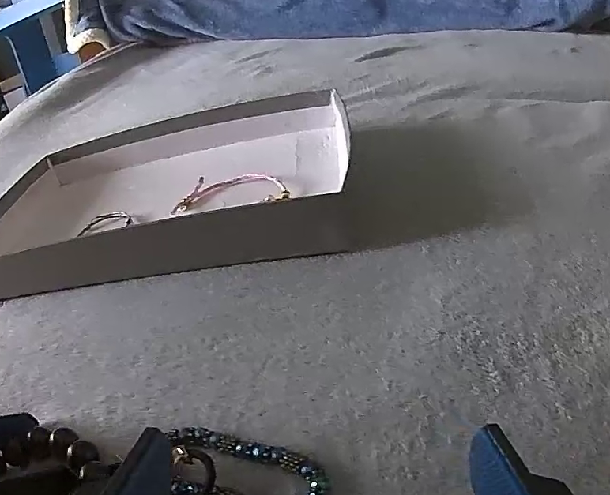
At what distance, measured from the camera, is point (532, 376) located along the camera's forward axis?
0.18m

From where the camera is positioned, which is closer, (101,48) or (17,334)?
(17,334)

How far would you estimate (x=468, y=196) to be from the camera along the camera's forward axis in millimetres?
297

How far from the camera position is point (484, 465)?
0.10 meters

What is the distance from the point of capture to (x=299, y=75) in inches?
23.85

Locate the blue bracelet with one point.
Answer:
(259,481)

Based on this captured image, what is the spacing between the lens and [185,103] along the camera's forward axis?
0.59 metres

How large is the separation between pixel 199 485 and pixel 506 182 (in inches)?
10.33

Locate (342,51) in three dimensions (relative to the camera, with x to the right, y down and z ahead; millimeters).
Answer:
(55, -299, 696)

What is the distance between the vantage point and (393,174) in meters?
0.34

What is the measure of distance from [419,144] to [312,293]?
0.19 meters

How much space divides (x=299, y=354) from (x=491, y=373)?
0.273 ft

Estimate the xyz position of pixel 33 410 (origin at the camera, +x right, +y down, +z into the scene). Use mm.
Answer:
(-138, 78, 207)

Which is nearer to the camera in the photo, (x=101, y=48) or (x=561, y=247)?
(x=561, y=247)

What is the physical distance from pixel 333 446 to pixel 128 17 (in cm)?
110.3

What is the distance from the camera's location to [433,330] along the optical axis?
208 mm

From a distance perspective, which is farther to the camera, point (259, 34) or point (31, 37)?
point (31, 37)

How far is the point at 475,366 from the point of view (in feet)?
0.61
